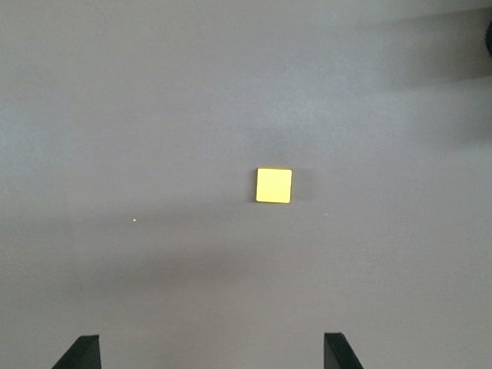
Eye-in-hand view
the block measured width (inches)	2.0
camera depth of the block (inches)	22.0
